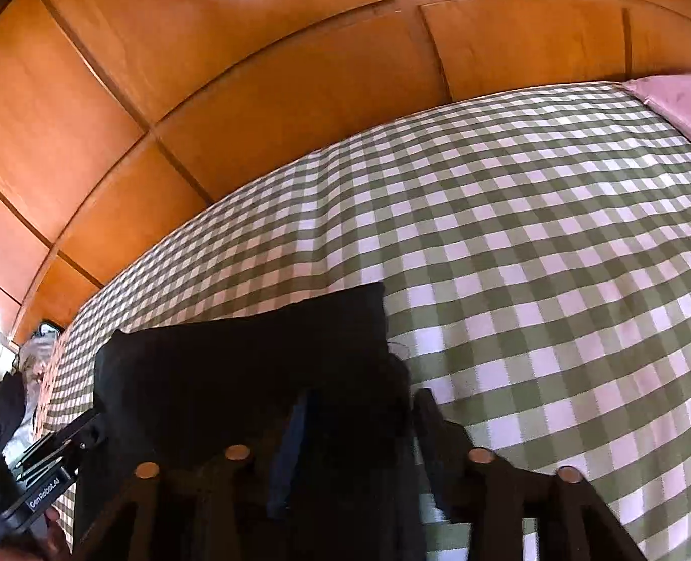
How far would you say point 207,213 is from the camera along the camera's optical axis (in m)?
0.398

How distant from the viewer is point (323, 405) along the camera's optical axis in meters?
0.152

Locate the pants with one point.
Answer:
(242, 365)

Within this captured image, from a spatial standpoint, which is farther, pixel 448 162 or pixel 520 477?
pixel 448 162

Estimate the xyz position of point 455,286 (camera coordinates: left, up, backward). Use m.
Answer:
(-0.064, -0.003, -0.173)

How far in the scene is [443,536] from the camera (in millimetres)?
101

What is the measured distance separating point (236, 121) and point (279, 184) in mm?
122

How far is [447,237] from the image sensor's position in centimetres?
19.8

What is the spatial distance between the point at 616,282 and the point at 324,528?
0.203 metres

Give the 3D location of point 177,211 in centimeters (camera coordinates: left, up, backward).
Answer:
(27.8, 11.9, -45.3)

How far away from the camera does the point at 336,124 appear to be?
0.379 m

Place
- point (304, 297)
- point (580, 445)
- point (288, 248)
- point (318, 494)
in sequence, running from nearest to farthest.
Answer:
point (580, 445) < point (318, 494) < point (304, 297) < point (288, 248)

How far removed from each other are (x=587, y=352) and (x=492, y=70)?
0.386 meters

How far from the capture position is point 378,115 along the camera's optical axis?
1.221 ft

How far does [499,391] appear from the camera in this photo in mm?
126

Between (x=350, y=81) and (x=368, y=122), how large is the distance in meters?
0.064

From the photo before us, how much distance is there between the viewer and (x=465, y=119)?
28.5 cm

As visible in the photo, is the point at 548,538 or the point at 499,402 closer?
the point at 548,538
